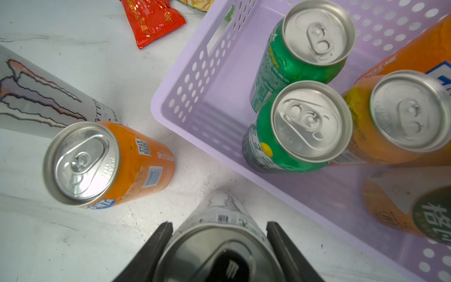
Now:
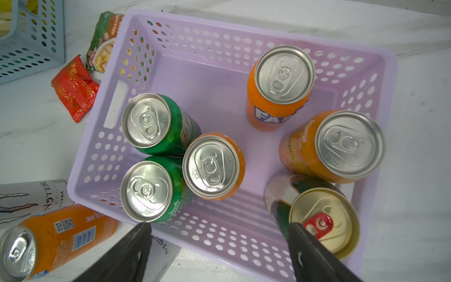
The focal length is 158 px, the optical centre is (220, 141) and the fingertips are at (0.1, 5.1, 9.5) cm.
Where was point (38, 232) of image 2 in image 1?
[121, 142]
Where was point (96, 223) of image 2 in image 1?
[163, 164]
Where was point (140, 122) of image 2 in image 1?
[307, 32]
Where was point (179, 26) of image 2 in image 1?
out of view
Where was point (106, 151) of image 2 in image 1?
[195, 79]
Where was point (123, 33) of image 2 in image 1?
out of view
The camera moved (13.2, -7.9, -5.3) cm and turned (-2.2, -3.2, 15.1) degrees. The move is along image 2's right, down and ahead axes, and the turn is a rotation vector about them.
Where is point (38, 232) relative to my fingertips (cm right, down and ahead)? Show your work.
In image 1: (121, 142)
Lens distortion: small
Without the rotation = (121, 142) rotated by (2.2, 3.2, -15.1) degrees = (136, 160)
Parallax in x = 136 − 38 = 98 px
Pixels from centre = 136 − 220 = -84 px
Depth = (focal length × move right − pixels from centre × move ahead) / parallax = (158 × 13.2 − (-84) × (-5.3)) / 98 = (2085.6 − 445.2) / 98 = 1640.4 / 98 = 16.7 cm
Right of the camera ≈ -19.2 cm
Down from the camera ≈ 9.1 cm
From the fingertips = (right, down, depth) − fingertips = (-19.2, 9.1, 16.7) − (0.1, 5.1, 9.5) = (-19.3, 4.0, 7.2) cm
Would the fingertips close on that exact spot? no
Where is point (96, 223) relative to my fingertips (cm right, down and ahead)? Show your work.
In image 1: (163, 164)
Lens distortion: small
Without the rotation = (163, 164) rotated by (2.2, 3.2, -15.1) degrees = (180, 170)
Parallax in x = 180 − 96 = 84 px
Pixels from centre = 180 − 220 = -40 px
Depth = (focal length × move right − pixels from centre × move ahead) / parallax = (158 × 13.2 − (-40) × (-5.3)) / 84 = (2085.6 − 212) / 84 = 1873.6 / 84 = 22.3 cm
Right of the camera ≈ -17.4 cm
Down from the camera ≈ 10.9 cm
From the fingertips = (right, down, depth) − fingertips = (-17.4, 10.9, 22.3) − (0.1, 5.1, 9.5) = (-17.5, 5.8, 12.8) cm
Would the fingertips close on that exact spot? no
